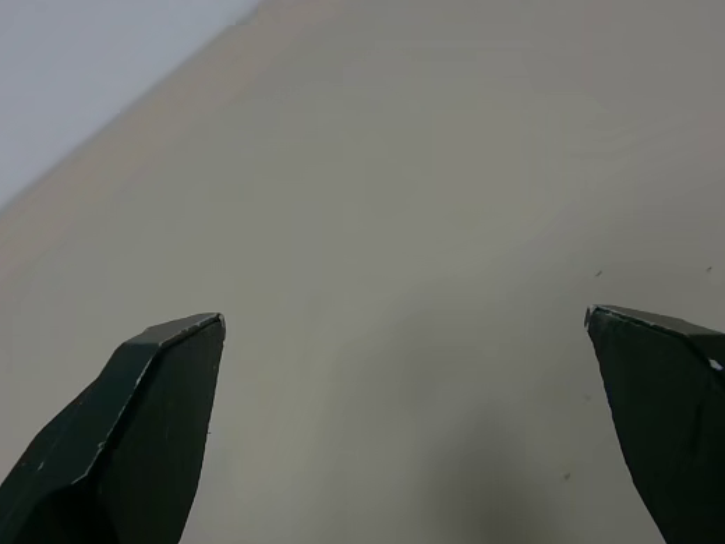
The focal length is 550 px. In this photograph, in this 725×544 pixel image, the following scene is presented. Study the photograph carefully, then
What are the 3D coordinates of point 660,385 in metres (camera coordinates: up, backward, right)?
(-0.017, -0.082, 0.044)

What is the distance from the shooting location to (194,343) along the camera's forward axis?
8.4cm

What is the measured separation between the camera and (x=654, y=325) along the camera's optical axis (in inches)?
3.30

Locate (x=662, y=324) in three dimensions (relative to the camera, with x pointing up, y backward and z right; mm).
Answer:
(-8, -84, 45)

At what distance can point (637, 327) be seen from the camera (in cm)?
8.7

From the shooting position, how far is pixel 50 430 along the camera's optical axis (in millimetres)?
62

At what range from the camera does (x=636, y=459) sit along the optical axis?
8.7 centimetres

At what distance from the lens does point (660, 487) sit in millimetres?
82

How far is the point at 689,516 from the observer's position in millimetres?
76

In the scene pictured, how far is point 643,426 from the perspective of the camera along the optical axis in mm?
86

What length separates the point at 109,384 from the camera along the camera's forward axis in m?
0.067

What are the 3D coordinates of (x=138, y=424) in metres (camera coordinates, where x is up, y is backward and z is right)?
(-0.018, -0.064, -0.027)

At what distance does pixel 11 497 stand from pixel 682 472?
84 millimetres
